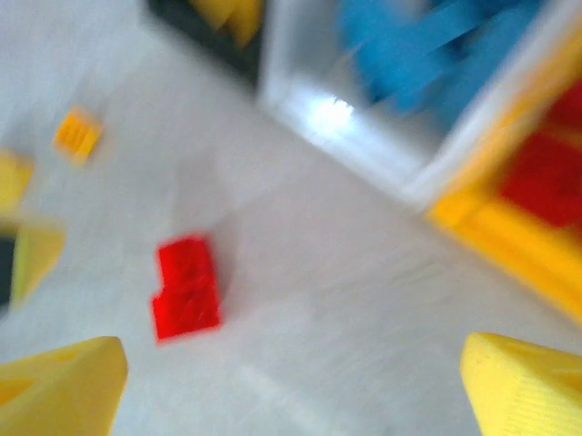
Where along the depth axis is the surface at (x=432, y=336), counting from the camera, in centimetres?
Looks like 20.4 cm.
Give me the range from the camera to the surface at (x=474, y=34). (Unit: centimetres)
Somewhere near 18.8 cm.
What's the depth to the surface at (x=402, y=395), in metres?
Roughly 0.205 m from the viewpoint.
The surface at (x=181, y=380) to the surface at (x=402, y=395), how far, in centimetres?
Somewhere around 14.7 cm.
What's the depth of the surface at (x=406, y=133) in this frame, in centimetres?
Close to 21.9 cm.
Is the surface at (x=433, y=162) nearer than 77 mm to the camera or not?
nope
